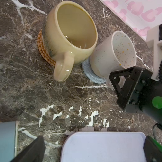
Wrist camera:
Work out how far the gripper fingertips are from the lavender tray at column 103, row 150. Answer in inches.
about 8.4 in
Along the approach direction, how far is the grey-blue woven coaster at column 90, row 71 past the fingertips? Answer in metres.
about 0.211 m
